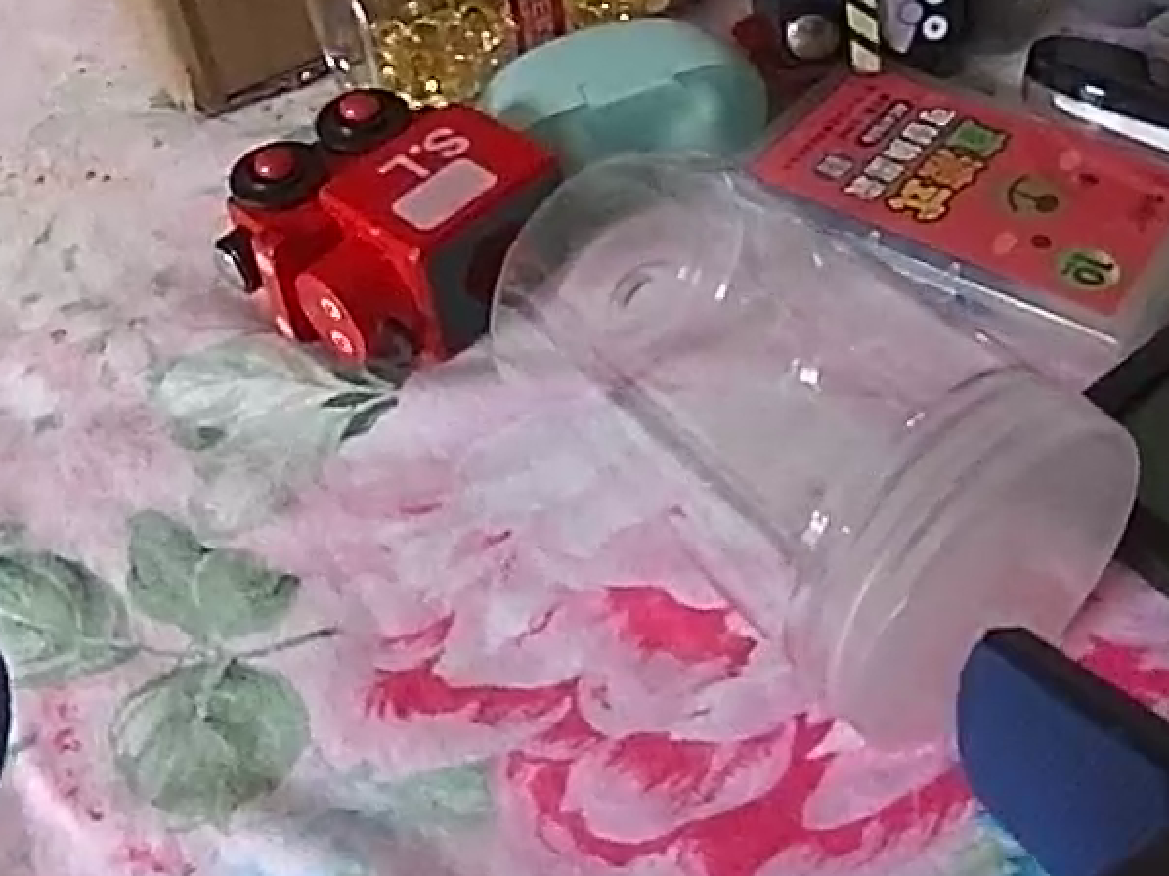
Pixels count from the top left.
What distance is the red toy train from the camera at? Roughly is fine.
26 cm.
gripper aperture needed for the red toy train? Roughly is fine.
5 cm.
